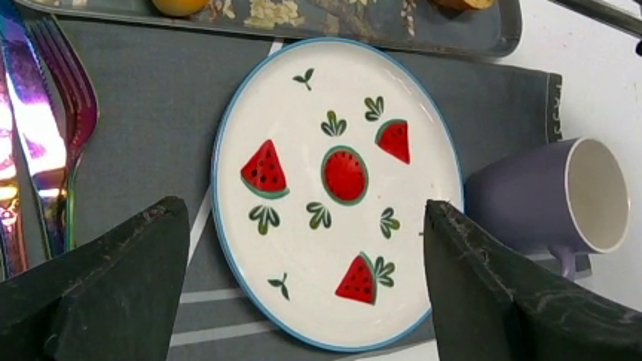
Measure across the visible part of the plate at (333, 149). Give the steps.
Real size ≈ 20.1 cm
Edges: (288, 332), (377, 51)
Apparent size = √((377 − 288)² + (332 − 51)²) = 295 px
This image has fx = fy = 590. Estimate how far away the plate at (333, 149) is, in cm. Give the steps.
Distance from the camera = focal length × real size ÷ apparent size = 590 × 20.1 ÷ 295 = 40.2 cm
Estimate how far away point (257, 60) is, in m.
0.376
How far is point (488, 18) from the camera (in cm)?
53.3
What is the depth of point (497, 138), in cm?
50.3
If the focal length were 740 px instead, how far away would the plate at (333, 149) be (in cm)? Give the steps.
Distance from the camera = focal length × real size ÷ apparent size = 740 × 20.1 ÷ 295 = 50.4 cm
